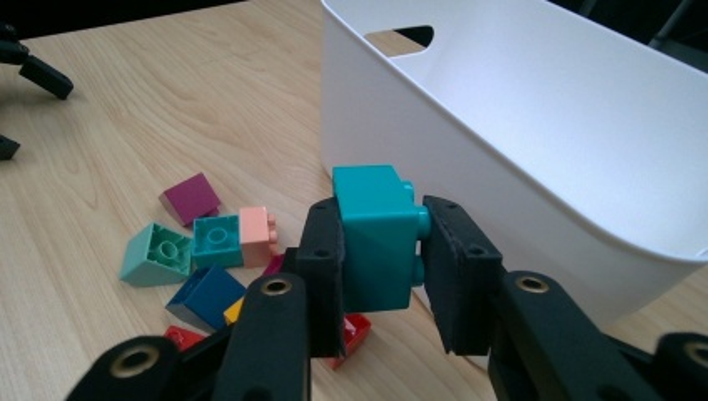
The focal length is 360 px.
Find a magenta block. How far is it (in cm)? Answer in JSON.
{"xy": [191, 201], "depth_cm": 26.9}
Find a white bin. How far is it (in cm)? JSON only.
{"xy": [536, 121], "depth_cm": 30.9}
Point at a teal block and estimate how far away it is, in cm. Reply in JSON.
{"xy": [384, 221], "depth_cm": 9.2}
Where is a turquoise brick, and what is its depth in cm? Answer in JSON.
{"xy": [214, 243], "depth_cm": 24.7}
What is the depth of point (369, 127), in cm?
22.2
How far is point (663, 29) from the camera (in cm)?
141.0
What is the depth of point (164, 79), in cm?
40.9
